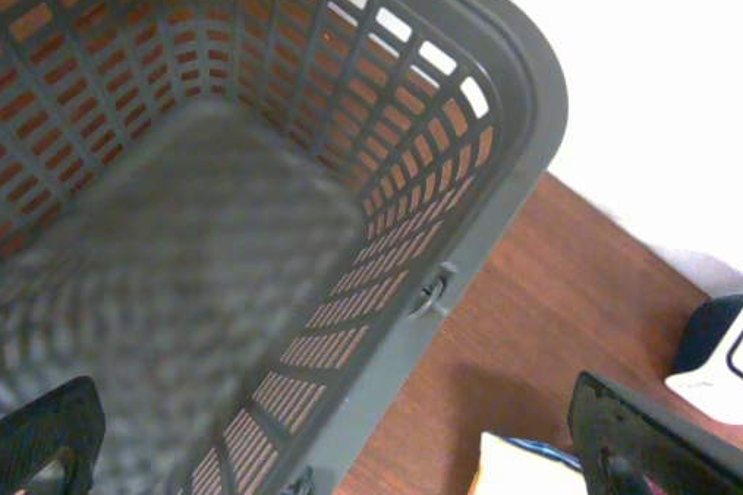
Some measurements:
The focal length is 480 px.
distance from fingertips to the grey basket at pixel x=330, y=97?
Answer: 13.5 in.
